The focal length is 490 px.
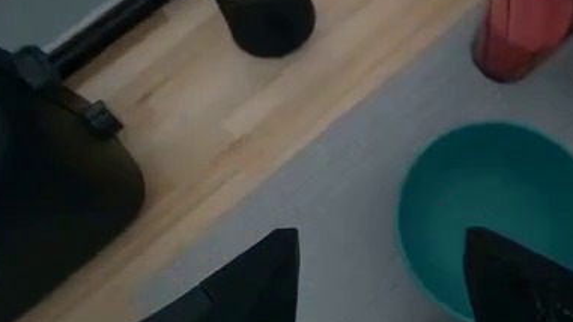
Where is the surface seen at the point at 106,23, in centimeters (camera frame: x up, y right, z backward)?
(12.9, -16.7, -47.9)

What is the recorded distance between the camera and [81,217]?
0.367m

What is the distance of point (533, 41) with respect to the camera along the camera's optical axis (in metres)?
0.334

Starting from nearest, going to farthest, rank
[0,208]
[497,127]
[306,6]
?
[0,208] → [497,127] → [306,6]

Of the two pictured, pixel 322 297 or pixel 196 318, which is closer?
pixel 196 318

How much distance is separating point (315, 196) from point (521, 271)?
35.2cm

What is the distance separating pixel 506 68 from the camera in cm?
39.6

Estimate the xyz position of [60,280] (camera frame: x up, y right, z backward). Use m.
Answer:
(-0.099, -0.185, -0.425)

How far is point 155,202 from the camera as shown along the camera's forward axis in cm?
44.7

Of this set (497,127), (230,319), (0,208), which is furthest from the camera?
(497,127)

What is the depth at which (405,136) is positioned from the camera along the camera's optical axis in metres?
0.430

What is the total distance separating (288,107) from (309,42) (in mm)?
67

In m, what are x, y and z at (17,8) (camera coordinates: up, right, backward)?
(0.447, -0.781, -1.526)

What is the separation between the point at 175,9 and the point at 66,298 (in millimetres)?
281

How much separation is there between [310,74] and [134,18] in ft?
0.583

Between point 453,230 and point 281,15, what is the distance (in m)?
0.228

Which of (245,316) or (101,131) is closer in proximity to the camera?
(245,316)

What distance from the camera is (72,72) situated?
486 mm

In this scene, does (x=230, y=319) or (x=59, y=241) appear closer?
(x=230, y=319)

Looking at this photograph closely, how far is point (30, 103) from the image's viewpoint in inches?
12.37

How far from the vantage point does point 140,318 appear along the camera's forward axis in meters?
0.425

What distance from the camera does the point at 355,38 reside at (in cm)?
45.9

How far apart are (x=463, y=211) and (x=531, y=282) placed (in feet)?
1.129
